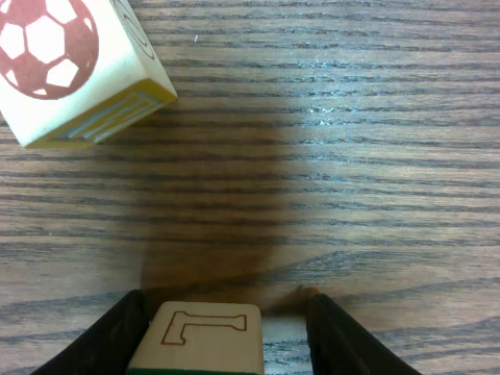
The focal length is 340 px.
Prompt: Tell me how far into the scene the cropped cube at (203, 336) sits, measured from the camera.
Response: It's about 3.1 in away.

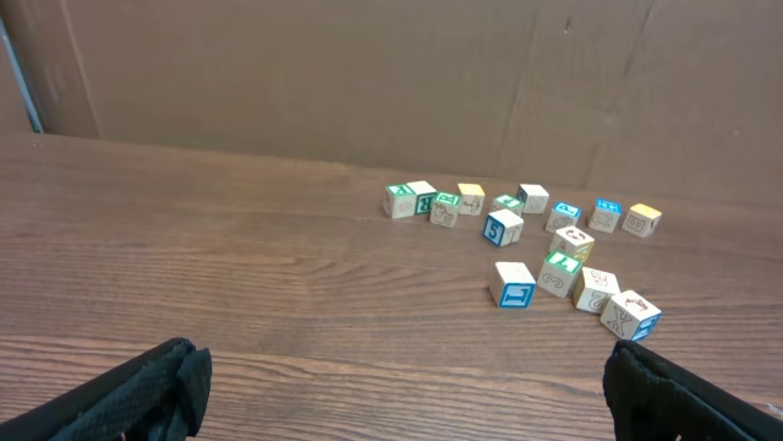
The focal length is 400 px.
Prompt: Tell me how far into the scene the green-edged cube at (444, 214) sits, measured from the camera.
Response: It's about 18.8 in away.

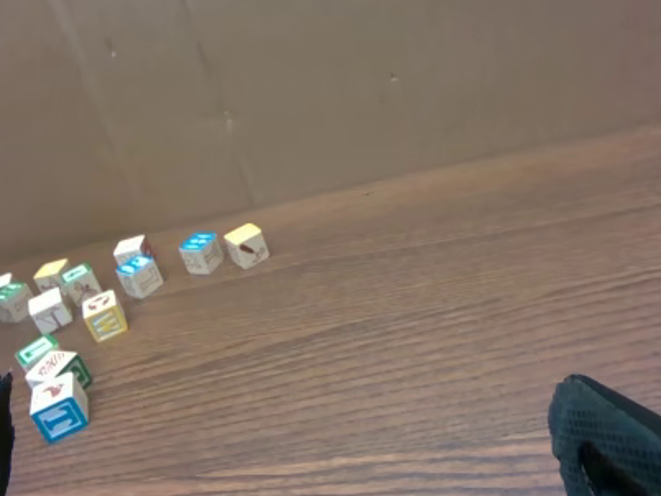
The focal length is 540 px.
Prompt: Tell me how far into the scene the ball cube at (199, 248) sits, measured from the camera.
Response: It's about 20.7 in away.

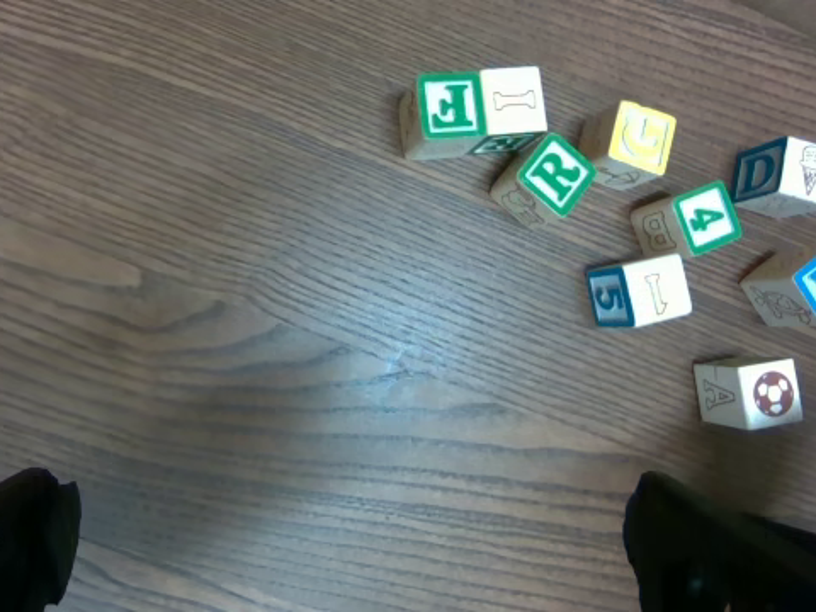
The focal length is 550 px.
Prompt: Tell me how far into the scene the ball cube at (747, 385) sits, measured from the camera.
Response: It's about 10.2 in away.

